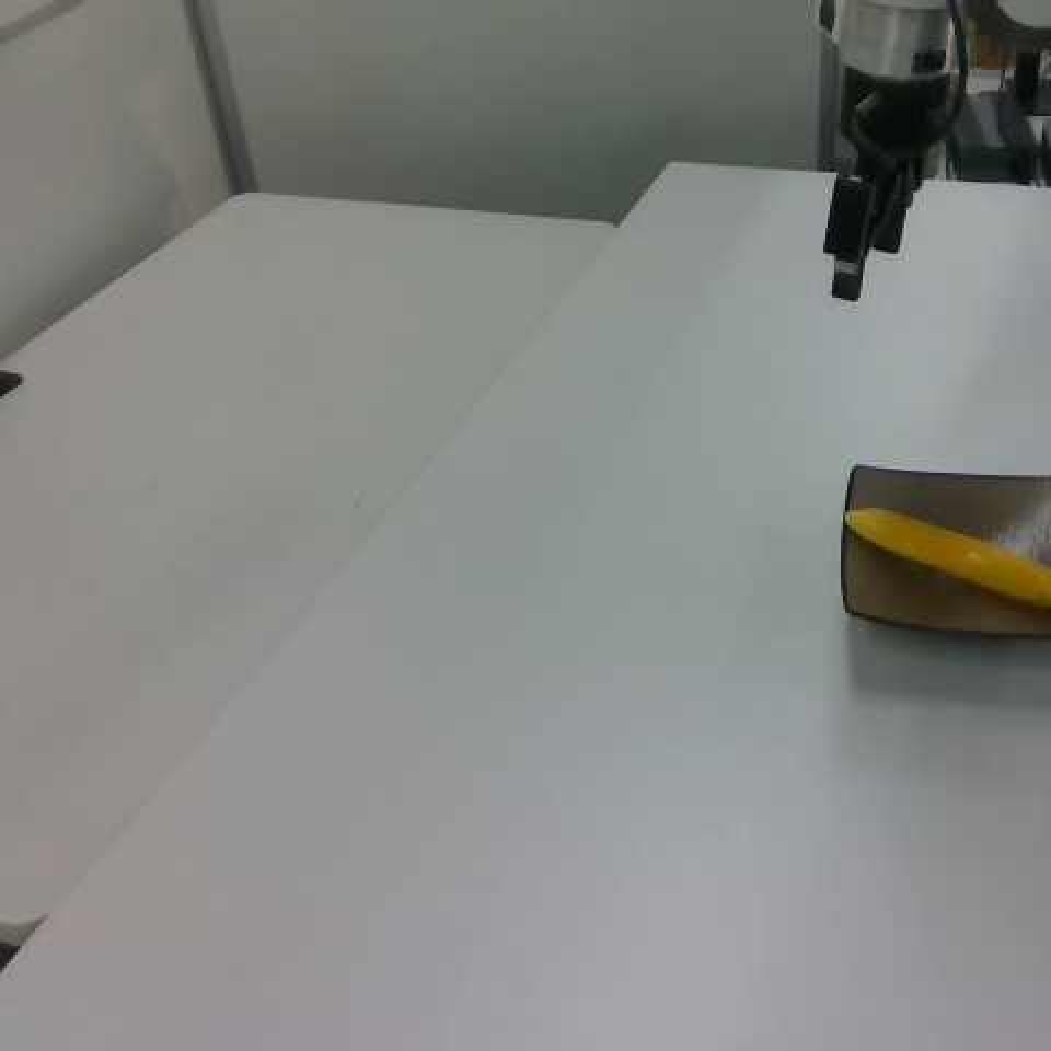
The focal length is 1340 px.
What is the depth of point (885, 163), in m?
0.982
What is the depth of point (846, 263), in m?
1.013
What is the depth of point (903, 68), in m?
0.926
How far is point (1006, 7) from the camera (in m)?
0.803
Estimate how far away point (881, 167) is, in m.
0.979
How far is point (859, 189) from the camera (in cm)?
96.2
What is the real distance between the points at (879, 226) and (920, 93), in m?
0.100
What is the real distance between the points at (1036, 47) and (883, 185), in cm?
18.1
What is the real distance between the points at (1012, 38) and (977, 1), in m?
0.032
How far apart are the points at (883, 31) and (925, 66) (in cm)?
3.8
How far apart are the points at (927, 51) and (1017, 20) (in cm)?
11.8
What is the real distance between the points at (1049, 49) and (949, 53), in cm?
11.2
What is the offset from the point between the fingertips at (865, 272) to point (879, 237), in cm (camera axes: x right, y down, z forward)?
1.6, -3.4, 2.6
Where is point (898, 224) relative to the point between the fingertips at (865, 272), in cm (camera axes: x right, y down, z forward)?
2.9, -4.1, 1.1
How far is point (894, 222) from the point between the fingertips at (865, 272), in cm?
5.2
